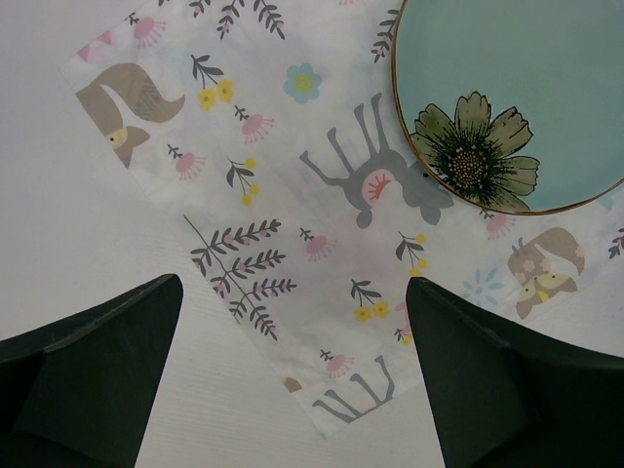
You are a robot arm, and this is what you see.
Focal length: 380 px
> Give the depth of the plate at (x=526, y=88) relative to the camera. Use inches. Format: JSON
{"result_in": 10.3}
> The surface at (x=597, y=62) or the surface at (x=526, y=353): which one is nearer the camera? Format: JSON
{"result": "surface at (x=526, y=353)"}
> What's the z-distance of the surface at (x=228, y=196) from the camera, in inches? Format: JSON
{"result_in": 11.1}
